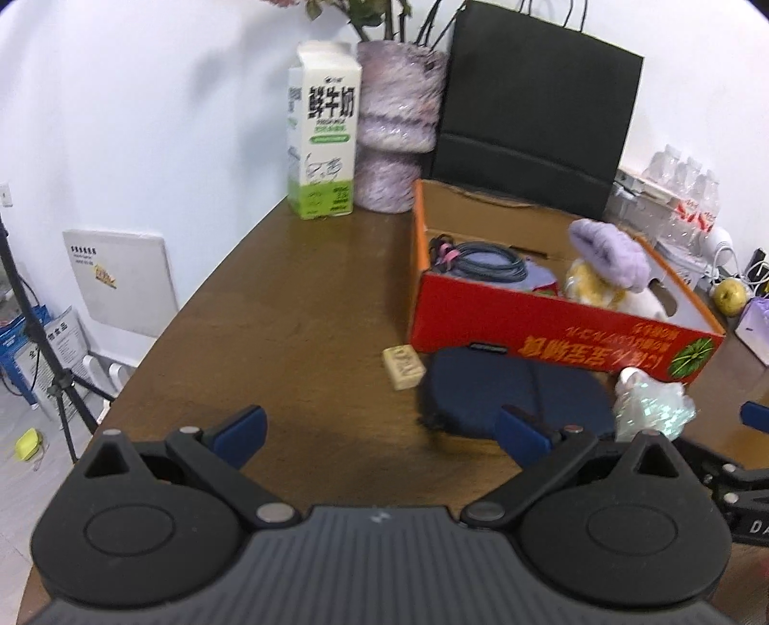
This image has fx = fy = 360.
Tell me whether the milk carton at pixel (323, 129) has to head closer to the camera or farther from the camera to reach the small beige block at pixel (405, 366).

closer

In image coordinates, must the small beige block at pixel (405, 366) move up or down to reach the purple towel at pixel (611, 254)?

up

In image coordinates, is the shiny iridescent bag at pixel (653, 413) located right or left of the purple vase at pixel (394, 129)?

right

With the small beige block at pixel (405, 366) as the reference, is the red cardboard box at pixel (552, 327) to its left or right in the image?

right

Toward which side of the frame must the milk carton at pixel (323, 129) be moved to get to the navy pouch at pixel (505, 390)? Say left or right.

right

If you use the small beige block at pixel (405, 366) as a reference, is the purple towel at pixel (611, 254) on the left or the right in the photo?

right

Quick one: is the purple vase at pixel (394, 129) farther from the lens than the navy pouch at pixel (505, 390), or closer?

farther

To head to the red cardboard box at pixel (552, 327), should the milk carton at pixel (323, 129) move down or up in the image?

down

